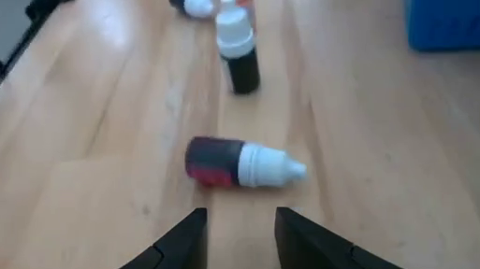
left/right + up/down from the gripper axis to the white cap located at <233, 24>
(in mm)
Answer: left 1, up 69
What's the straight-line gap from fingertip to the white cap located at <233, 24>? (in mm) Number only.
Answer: 88
